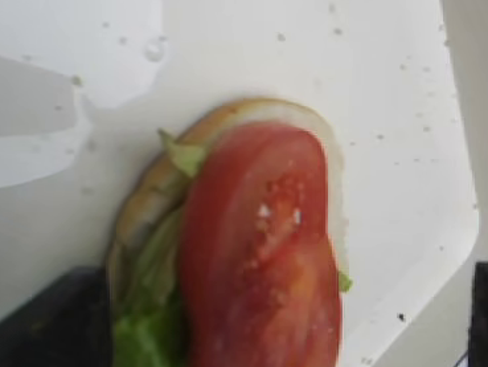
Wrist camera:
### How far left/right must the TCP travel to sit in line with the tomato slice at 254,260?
0.9 centimetres to the left.

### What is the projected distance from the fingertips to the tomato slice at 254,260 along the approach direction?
4.7 centimetres.

